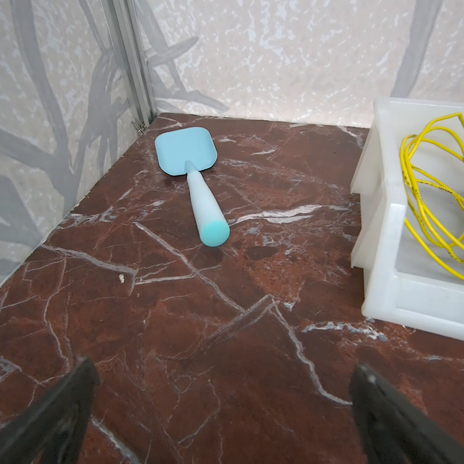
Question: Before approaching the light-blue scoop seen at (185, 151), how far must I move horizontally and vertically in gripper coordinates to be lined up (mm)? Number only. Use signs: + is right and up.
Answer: (-40, 26)

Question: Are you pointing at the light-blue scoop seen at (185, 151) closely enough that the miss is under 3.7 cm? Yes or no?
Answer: No.

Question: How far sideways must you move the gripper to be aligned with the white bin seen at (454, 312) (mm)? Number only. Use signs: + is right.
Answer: 133

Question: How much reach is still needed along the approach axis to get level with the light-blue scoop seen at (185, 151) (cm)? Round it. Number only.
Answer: 26

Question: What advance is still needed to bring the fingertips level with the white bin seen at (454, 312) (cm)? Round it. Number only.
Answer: 5

